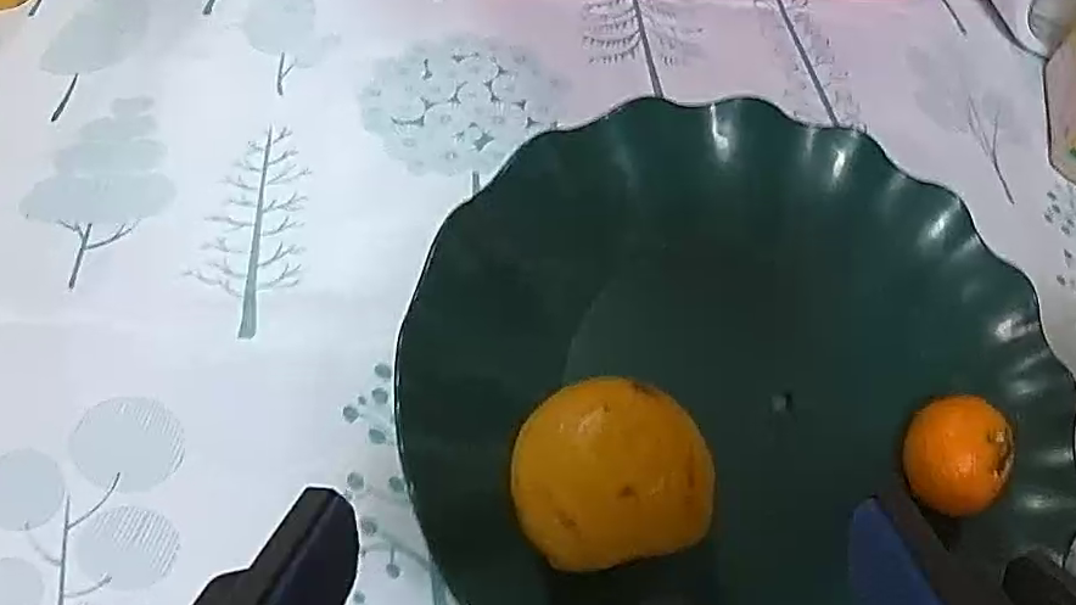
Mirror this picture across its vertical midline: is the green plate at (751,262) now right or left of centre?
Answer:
Left
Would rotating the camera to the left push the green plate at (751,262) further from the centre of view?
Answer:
Yes
